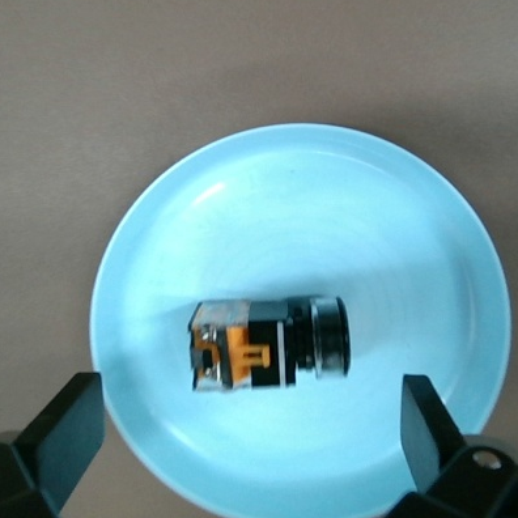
In the direction the gripper is pointing, how far off is the switch @ x=267, y=343?
Answer: about 1.7 inches
What is the up/down distance the TCP must travel in the tool frame to align with the switch @ x=267, y=343?
Answer: 0.2 inches up
In the gripper frame, what is the left/right and up/down move toward the blue plate @ x=410, y=220?
Answer: 2.6 inches to the right and 2.1 inches up
